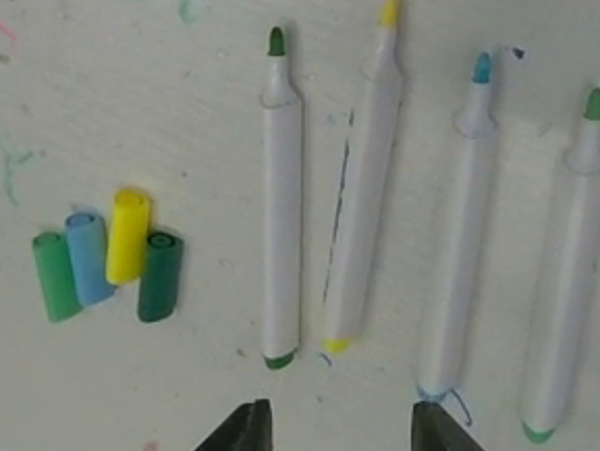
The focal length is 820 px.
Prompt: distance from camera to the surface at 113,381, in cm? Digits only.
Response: 31.5

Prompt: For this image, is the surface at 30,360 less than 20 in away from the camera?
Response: yes

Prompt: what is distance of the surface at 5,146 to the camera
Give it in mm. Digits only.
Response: 279

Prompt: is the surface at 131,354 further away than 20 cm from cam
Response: yes

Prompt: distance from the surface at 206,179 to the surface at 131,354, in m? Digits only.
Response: 0.085

